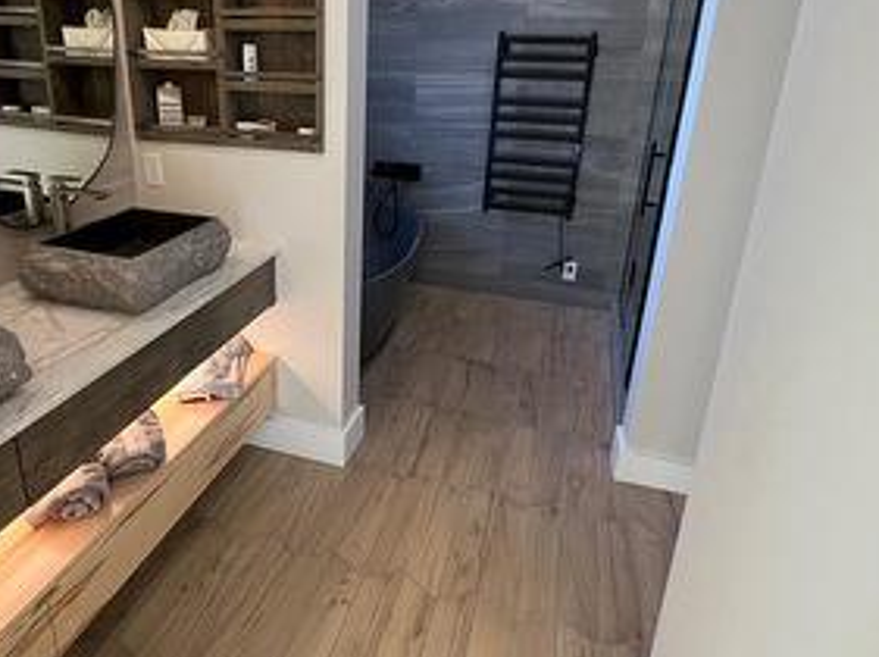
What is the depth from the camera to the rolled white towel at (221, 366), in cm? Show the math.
Edges: (180, 402), (251, 341)
True size across the view ≈ 31.1 cm
Apparent size = sqrt((251 - 180)^2 + (402 - 341)^2) = 94 px
Focal length ≈ 630 px
Distance = focal length * true size / apparent size = 630 * 31.1 / 94 = 208.4 cm
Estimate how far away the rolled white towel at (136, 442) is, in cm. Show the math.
Edges: (104, 469), (164, 429)
True size across the view ≈ 19.7 cm
Apparent size = sqrt((164 - 104)^2 + (469 - 429)^2) = 72 px
Distance = focal length * true size / apparent size = 630 * 19.7 / 72 = 172.4 cm
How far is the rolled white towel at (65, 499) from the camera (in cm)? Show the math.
Edges: (32, 527), (106, 467)
True size across the view ≈ 23.4 cm
Apparent size = sqrt((106 - 32)^2 + (527 - 467)^2) = 95 px
Distance = focal length * true size / apparent size = 630 * 23.4 / 95 = 155.2 cm
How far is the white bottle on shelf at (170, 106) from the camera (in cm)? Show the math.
Edges: (167, 80), (172, 127)
True size across the view ≈ 16.3 cm
Apparent size = sqrt((172 - 167)^2 + (127 - 80)^2) = 47 px
Distance = focal length * true size / apparent size = 630 * 16.3 / 47 = 218.5 cm
